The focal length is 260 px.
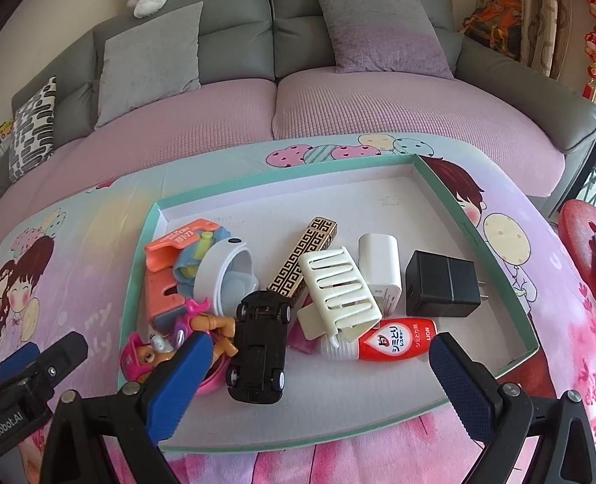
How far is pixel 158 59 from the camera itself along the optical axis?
585 millimetres

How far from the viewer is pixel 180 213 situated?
264mm

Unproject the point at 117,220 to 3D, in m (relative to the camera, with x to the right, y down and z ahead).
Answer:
(-0.238, -0.032, 0.285)

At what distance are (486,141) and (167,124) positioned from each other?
686 millimetres

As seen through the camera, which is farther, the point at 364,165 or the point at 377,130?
the point at 377,130

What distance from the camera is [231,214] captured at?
260mm

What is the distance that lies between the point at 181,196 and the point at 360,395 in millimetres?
243

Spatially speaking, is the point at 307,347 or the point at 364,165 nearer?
the point at 307,347

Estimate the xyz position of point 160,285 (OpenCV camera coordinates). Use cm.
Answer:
(-10.3, 3.1, 17.5)

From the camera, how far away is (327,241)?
0.210 metres

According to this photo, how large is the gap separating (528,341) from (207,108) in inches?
26.20

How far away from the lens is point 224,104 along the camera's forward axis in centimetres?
53.3

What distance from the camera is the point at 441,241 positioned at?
21.2 centimetres

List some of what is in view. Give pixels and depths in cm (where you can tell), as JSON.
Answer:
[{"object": "gold-patterned box", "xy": [302, 249]}, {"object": "black toy car", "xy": [258, 345], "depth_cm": 14.8}, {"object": "shallow teal-rimmed tray", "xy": [441, 228], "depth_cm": 22.2}, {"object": "black adapter", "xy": [442, 284], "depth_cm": 15.4}, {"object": "cream slotted holder", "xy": [340, 292], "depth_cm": 13.3}, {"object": "white ring-shaped case", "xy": [225, 274]}]

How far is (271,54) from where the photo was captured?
74.9cm

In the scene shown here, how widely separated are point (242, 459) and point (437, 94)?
2.393 feet

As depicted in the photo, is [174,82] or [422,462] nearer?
[422,462]

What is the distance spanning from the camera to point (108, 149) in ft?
1.561
